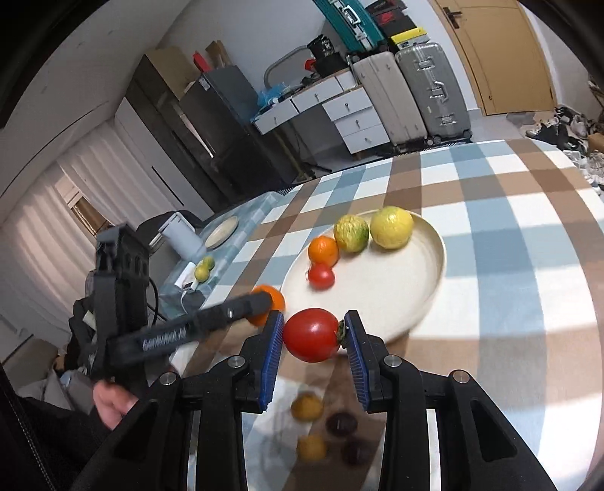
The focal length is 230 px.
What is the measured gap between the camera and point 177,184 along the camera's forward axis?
303.5 cm

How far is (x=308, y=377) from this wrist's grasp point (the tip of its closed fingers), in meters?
0.12

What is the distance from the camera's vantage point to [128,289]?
0.13 metres

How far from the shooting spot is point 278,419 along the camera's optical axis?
0.19 m

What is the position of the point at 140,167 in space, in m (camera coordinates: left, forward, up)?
(2.842, 2.819, 1.551)

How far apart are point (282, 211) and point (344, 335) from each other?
501 millimetres

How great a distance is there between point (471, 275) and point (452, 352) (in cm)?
8.5

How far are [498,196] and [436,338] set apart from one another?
0.23 m

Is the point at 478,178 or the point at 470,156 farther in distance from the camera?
the point at 470,156

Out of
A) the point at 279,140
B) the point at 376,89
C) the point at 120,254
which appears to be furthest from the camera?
the point at 279,140

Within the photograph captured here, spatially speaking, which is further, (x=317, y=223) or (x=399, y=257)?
(x=317, y=223)

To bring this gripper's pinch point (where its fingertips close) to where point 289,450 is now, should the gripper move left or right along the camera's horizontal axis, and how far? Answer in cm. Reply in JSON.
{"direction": "left", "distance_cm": 2.3}

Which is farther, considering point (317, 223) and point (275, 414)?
point (317, 223)

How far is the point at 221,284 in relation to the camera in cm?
47.1

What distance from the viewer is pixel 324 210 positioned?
45.7 cm

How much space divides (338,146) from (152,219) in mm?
2103

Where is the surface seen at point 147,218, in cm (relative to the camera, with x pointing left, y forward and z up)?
(261.4, 294.0, 68.2)

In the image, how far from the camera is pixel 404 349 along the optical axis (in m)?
0.19

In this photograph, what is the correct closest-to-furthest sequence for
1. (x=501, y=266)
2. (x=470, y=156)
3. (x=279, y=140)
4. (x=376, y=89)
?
1. (x=501, y=266)
2. (x=470, y=156)
3. (x=376, y=89)
4. (x=279, y=140)

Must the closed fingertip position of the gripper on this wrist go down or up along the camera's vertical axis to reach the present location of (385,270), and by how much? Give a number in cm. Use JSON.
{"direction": "up", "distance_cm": 2.5}

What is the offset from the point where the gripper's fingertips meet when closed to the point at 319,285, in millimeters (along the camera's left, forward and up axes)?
(-7, 153, 7)

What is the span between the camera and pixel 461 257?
217mm

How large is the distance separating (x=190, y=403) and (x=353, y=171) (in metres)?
0.56

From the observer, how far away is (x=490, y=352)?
0.14 meters

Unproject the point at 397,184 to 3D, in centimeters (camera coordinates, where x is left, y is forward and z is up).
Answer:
(-15.4, 38.8, 14.1)

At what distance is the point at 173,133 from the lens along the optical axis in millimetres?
2319

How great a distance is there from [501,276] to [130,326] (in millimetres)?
321
